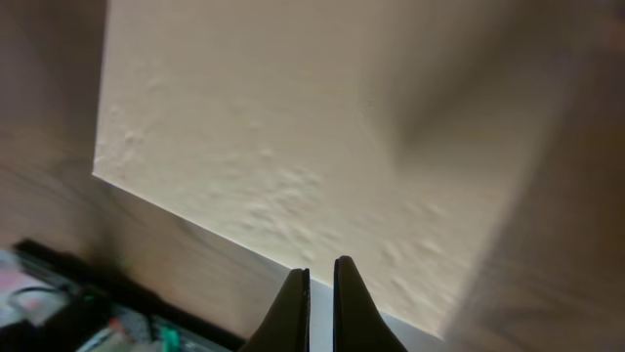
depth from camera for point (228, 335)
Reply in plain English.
It's 16.5 inches away.
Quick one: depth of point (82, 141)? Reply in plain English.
It's 14.6 inches away.
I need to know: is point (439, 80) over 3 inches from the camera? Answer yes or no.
yes
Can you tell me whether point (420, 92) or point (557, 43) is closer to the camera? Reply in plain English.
I'd say point (420, 92).
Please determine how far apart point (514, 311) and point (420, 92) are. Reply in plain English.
Estimated: 8.4 inches.
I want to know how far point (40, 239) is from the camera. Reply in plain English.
That's 19.8 inches.
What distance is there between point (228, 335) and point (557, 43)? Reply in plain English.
I'd say 17.7 inches.
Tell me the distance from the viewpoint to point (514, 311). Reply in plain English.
Somewhere near 10.0 inches.
